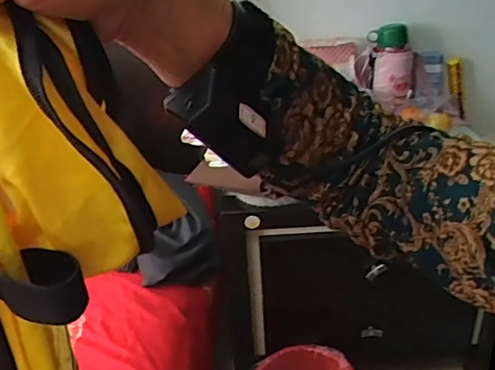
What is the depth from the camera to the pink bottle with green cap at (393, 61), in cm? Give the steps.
Edge pixels: (389, 23), (393, 98)
Actual size across the line of sight ≈ 16.1 cm
Size in the image = √((393 - 389)² + (98 - 23)²) = 75 px
Focal length ≈ 520 px
Distance = focal length · actual size / size in the image = 520 · 16.1 / 75 = 111.6 cm
